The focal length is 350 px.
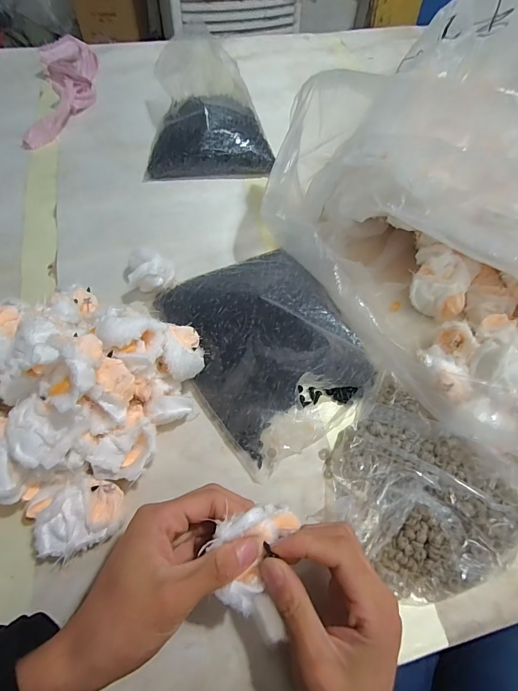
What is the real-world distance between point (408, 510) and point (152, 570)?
0.216m

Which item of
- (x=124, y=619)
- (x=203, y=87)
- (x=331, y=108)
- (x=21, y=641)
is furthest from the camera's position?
(x=203, y=87)

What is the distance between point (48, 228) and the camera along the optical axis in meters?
0.488

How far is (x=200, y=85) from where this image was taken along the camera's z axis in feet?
1.687

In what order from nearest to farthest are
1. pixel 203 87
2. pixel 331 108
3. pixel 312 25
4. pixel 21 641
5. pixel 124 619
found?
pixel 124 619
pixel 21 641
pixel 331 108
pixel 203 87
pixel 312 25

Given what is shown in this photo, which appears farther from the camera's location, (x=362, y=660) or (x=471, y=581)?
(x=471, y=581)

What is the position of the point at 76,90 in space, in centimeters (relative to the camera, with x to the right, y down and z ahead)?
(-31.6, -44.3, 61.3)

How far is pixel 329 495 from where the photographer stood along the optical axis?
0.321 m

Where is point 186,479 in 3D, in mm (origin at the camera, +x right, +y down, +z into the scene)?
(-67, 123, 325)

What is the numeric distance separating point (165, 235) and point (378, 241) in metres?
0.304

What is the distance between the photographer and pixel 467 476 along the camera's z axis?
1.042 ft

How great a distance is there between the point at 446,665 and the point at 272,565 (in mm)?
398

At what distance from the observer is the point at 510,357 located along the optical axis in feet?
1.052

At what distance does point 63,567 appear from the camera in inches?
11.13

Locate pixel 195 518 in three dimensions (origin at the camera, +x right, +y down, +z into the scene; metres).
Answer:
(-0.045, 0.121, 0.248)

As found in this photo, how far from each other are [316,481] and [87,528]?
0.195 meters

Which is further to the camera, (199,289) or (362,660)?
(199,289)

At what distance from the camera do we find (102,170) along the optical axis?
0.547 meters

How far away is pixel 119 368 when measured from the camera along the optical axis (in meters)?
0.300

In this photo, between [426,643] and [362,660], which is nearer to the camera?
[362,660]

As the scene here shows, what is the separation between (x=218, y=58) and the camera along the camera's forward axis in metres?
0.574

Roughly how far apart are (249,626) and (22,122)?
79.8 centimetres

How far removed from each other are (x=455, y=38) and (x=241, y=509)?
590mm
